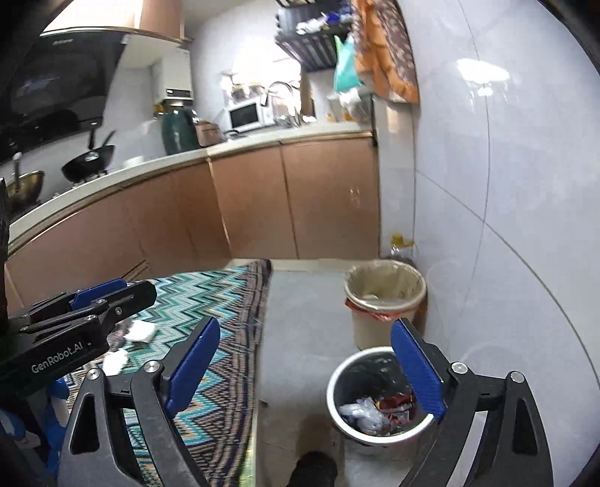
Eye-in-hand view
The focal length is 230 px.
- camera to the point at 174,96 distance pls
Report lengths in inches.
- 47 in
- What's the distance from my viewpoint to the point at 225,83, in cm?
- 140 cm
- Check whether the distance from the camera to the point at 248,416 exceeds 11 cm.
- yes
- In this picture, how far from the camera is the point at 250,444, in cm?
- 18 cm
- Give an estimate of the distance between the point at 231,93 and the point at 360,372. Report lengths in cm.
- 196 cm
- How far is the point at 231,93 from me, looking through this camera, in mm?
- 1439 mm
